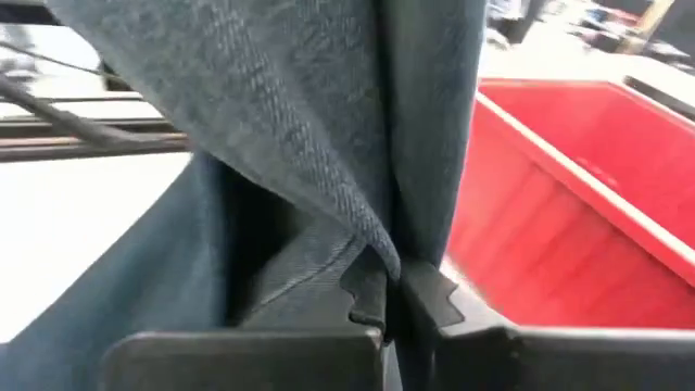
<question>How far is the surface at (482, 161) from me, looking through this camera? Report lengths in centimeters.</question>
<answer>40.9 cm</answer>
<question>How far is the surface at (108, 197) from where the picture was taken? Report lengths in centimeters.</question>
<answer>42.0 cm</answer>
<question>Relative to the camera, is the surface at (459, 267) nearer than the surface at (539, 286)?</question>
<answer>no</answer>
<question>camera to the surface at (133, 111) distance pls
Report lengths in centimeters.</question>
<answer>55.0 cm</answer>
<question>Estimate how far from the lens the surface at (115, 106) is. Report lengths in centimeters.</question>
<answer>54.5 cm</answer>
